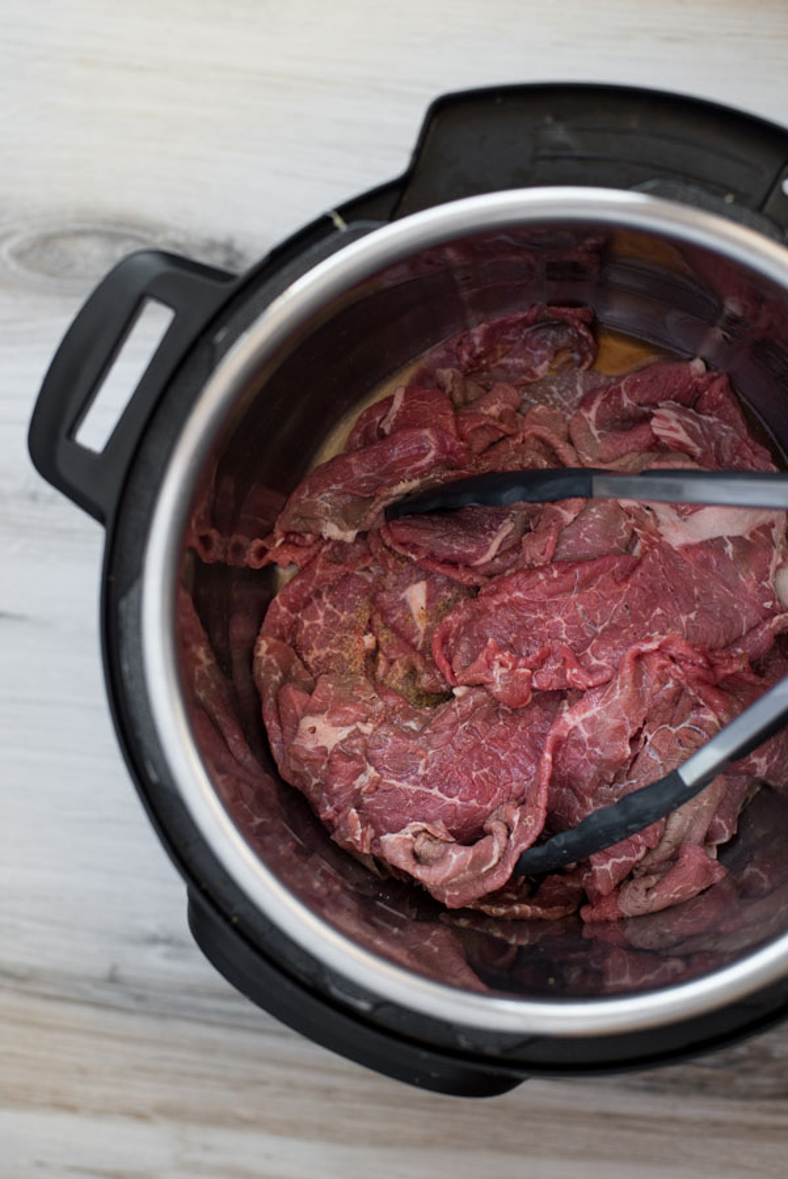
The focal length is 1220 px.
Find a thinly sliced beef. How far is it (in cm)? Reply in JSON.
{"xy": [609, 612], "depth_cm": 42.9}
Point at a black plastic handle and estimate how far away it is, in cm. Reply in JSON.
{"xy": [96, 363], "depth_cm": 34.9}
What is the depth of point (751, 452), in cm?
42.5
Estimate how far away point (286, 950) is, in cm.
35.2
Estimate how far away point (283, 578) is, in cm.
45.1
